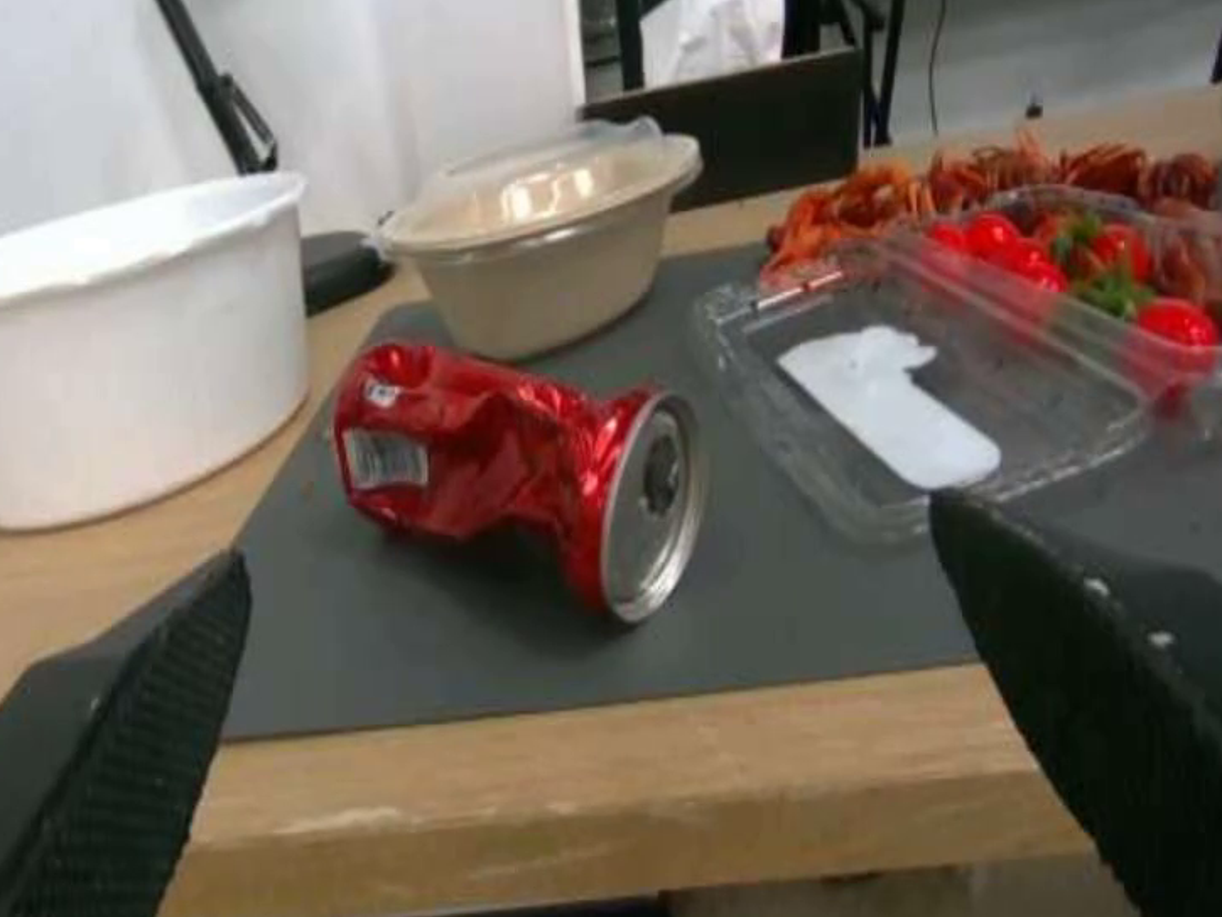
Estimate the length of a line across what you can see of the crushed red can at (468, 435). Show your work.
Physical size ≈ 13.1 cm
Edge pixels: (342, 386), (698, 526)
Apparent size = √((698 - 342)² + (526 - 386)²) = 383 px
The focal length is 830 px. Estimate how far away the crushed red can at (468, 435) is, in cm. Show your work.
Depth = focal length × physical size / apparent size = 830 × 13.1 / 383 = 28.4 cm
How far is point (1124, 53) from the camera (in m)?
2.543
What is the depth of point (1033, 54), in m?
2.556
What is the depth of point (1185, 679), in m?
0.072
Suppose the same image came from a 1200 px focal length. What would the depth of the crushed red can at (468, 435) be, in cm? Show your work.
Depth = focal length × physical size / apparent size = 1200 × 13.1 / 383 = 41.0 cm
